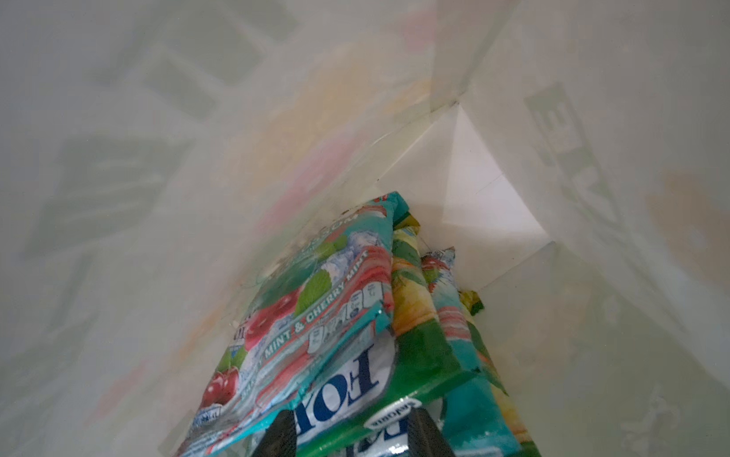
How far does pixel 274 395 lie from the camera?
0.12m

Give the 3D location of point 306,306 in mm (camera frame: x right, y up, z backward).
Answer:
(-30, -37, -147)

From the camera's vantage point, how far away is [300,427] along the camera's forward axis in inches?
4.10

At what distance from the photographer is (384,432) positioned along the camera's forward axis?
9.9 cm

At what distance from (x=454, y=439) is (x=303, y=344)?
0.224 feet

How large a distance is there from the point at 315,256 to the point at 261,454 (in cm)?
11.2

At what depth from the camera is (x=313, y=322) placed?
134mm

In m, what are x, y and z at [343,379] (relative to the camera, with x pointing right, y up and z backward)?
(-0.008, -0.053, -0.108)

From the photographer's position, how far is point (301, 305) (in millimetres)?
151

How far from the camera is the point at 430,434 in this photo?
7.5 cm

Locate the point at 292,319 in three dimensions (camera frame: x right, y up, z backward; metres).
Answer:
(-0.038, -0.044, -0.149)

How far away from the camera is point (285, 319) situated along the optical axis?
0.503ft

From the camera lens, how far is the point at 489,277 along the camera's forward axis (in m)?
0.22

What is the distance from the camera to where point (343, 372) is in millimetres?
109
